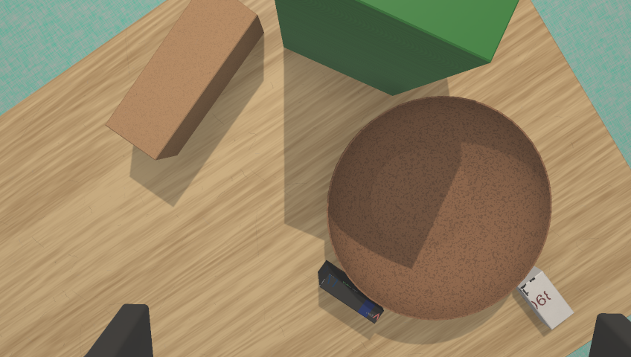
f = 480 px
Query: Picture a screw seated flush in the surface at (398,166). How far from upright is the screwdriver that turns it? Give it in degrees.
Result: Roughly 0 degrees.
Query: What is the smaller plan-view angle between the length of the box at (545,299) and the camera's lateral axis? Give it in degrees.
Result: Roughly 51 degrees.
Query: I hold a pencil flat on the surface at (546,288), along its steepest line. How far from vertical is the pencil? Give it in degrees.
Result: Roughly 90 degrees.
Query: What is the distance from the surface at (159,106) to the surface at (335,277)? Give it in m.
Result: Roughly 0.215m.
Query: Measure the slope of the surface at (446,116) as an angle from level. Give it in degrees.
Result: Roughly 51 degrees.
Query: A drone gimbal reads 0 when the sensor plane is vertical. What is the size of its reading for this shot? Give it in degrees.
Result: Roughly 84 degrees.
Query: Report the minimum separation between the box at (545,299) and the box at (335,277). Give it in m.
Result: Roughly 0.139m.
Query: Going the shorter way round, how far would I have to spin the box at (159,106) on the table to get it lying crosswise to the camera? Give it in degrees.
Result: Roughly 54 degrees.
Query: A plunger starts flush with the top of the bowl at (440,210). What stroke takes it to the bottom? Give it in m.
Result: Roughly 0.064m.
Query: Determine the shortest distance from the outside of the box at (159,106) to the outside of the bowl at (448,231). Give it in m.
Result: Roughly 0.122m.
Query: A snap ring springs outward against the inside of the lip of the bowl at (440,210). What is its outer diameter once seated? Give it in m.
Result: Roughly 0.194m.
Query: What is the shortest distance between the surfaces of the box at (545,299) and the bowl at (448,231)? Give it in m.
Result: Roughly 0.041m.
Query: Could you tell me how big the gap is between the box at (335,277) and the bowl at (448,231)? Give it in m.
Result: Roughly 0.009m.
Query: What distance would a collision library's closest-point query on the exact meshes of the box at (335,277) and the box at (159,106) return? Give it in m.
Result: Roughly 0.181m.
